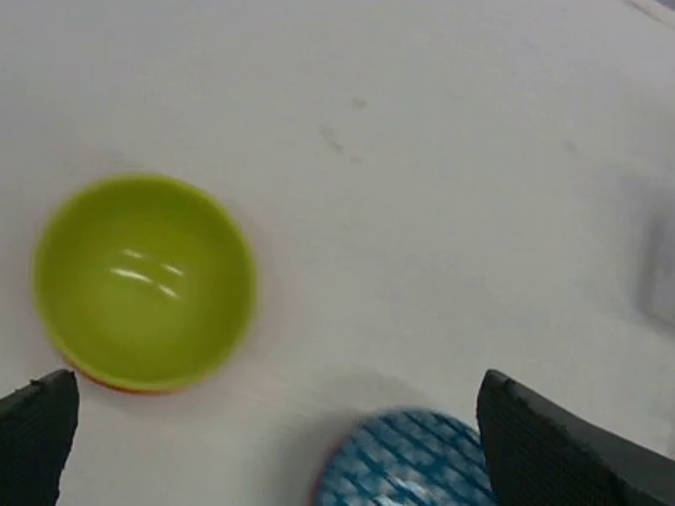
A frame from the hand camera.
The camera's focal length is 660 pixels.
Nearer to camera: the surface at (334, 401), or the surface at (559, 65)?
the surface at (334, 401)
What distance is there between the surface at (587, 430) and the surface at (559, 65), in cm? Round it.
I'd say 47 cm.
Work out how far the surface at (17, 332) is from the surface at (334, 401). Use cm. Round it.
Somewhere around 19 cm.
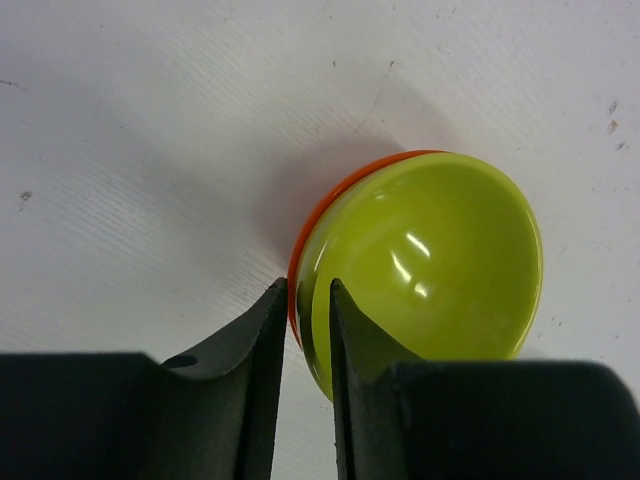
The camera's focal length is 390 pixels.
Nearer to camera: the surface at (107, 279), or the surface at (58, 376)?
the surface at (58, 376)
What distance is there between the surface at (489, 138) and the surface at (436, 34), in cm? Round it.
I'd say 6 cm.
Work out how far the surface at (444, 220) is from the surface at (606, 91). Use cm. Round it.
Somewhere around 14 cm.
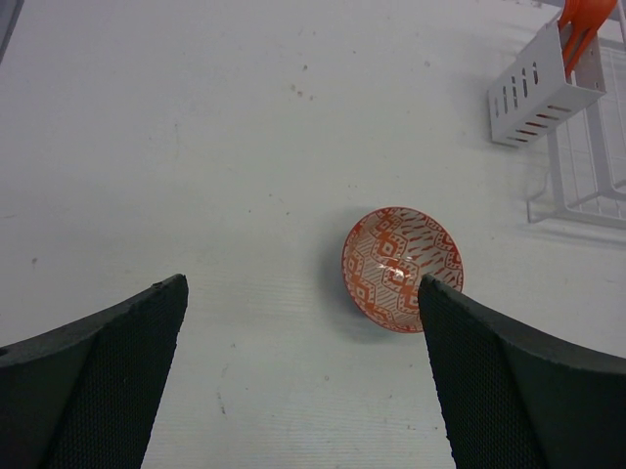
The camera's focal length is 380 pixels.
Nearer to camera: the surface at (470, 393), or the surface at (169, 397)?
the surface at (470, 393)
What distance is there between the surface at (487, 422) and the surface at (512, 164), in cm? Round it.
I'd say 46 cm.
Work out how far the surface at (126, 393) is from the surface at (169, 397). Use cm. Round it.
Somewhere around 25 cm.
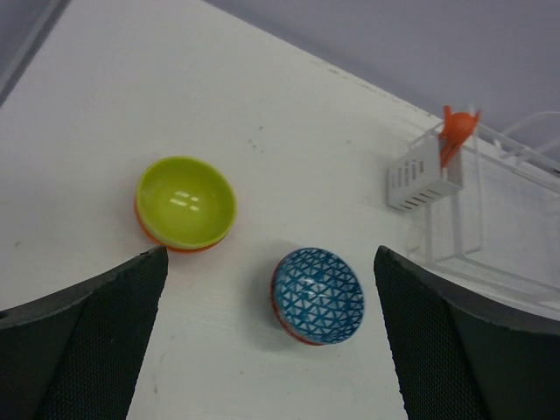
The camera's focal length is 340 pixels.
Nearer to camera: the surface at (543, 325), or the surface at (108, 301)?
the surface at (543, 325)
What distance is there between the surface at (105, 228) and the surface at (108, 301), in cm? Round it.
I'd say 33 cm.
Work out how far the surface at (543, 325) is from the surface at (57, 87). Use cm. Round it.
Somewhere around 53 cm.
